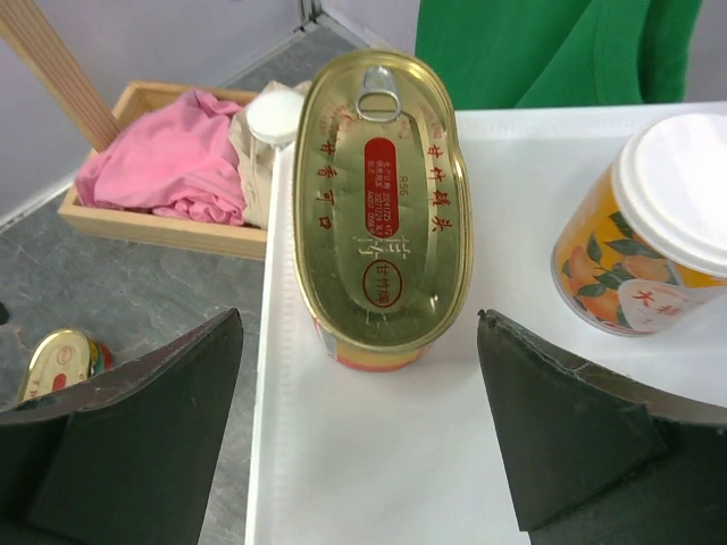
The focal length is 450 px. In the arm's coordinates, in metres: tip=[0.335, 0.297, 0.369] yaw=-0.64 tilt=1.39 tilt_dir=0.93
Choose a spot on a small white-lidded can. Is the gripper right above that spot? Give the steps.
Small white-lidded can: at (652, 239)
Going straight down, the gripper lands at: (358, 333)
Offset right in the picture ≈ 0.100 m
Offset up in the picture ≈ 0.025 m
Picture right, in the arm's axes = (cos(yaw), sin(yaw)) = (cos(-0.64), sin(-0.64)) = (0.802, -0.597)
Picture up, in the arm's axes = (-sin(yaw), cos(yaw)) = (0.597, 0.802)
Move = offset right * picture right + offset up * picture up = 0.100 * (0.802, -0.597) + 0.025 * (0.597, 0.802) = (0.095, -0.040) m
New position = tip + move = (0.335, 0.297) + (0.095, -0.040) = (0.430, 0.257) m
Distance to move = sqrt(0.095^2 + (-0.040)^2) = 0.103 m
Lined up (within 0.02 m)? 0.103 >= 0.02, so no
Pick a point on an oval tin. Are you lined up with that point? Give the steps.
Oval tin: at (381, 204)
Going straight down, the gripper lands at: (358, 333)
Offset right in the picture ≈ 0.010 m
Offset up in the picture ≈ 0.052 m
Picture right, in the arm's axes = (cos(yaw), sin(yaw)) = (cos(-0.64), sin(-0.64)) = (0.802, -0.597)
Picture up, in the arm's axes = (-sin(yaw), cos(yaw)) = (0.597, 0.802)
Move = offset right * picture right + offset up * picture up = 0.010 * (0.802, -0.597) + 0.052 * (0.597, 0.802) = (0.039, 0.036) m
New position = tip + move = (0.335, 0.297) + (0.039, 0.036) = (0.374, 0.333) m
Distance to move = sqrt(0.039^2 + 0.036^2) = 0.053 m
Lined up (within 0.02 m)? 0.053 >= 0.02, so no
